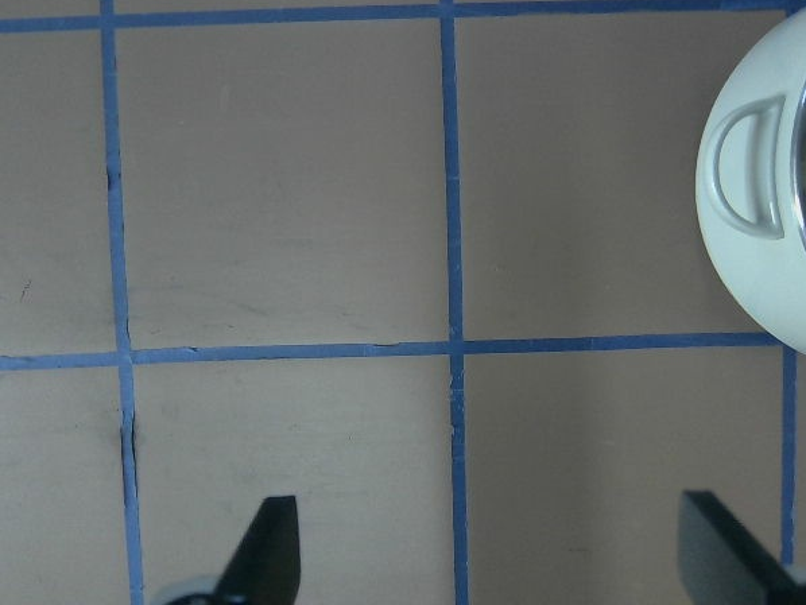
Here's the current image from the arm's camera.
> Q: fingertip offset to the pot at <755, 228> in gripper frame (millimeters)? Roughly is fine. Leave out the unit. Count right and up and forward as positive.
(154, 69, 170)
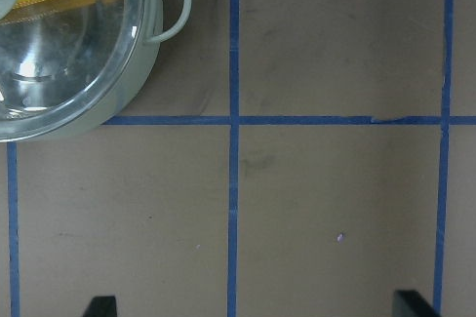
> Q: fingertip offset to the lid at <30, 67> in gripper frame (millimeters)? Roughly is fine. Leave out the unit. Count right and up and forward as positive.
(-176, 96, 243)
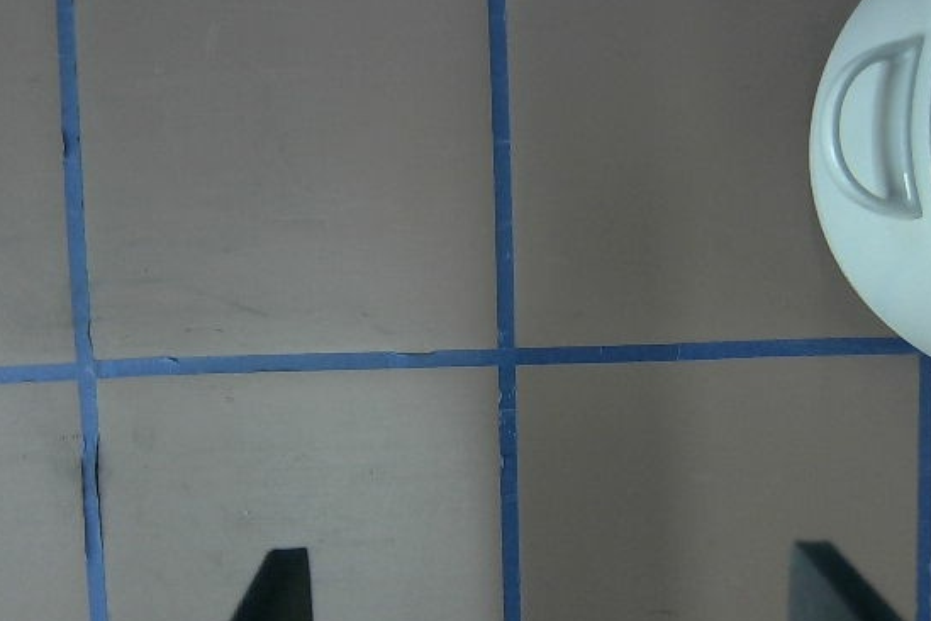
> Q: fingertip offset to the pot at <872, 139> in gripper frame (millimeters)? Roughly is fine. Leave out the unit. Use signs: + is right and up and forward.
(155, 99, 186)
